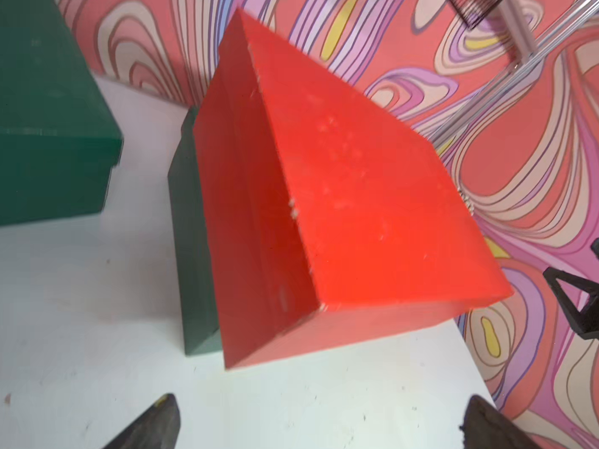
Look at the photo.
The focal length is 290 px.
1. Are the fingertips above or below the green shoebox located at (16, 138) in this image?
In the image, the fingertips are below the green shoebox located at (16, 138).
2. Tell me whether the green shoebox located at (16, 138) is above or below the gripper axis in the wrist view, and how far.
Nudge it 2.4 inches up.
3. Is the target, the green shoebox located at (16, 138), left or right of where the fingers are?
Left, I think.
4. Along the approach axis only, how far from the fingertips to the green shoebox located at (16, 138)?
Looks like 6.3 inches.
